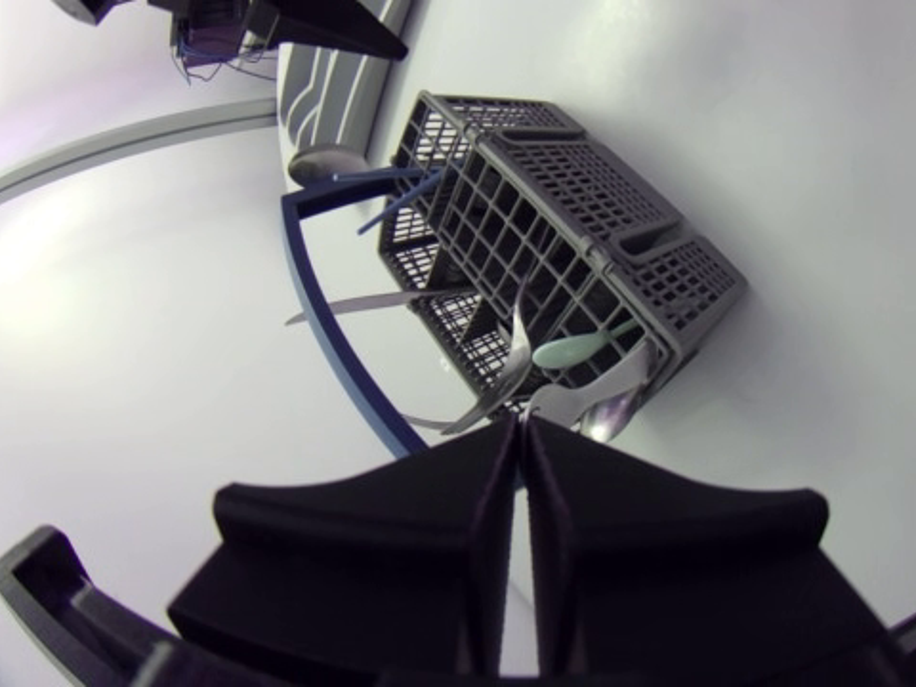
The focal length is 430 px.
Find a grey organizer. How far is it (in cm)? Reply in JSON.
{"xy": [541, 207], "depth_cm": 19.9}
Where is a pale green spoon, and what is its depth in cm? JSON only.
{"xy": [562, 353], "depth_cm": 18.0}
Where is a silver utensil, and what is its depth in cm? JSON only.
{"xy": [374, 302], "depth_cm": 30.2}
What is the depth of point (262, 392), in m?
0.684
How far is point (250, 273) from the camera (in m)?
0.825
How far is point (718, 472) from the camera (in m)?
0.304
